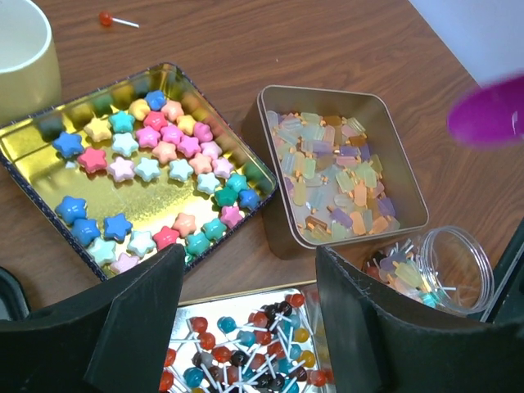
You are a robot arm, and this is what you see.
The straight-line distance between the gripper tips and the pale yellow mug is 19.8 cm.
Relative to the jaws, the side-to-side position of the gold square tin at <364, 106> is 14.2 cm right.
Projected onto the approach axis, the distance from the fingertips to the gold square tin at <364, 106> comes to 29.9 cm.
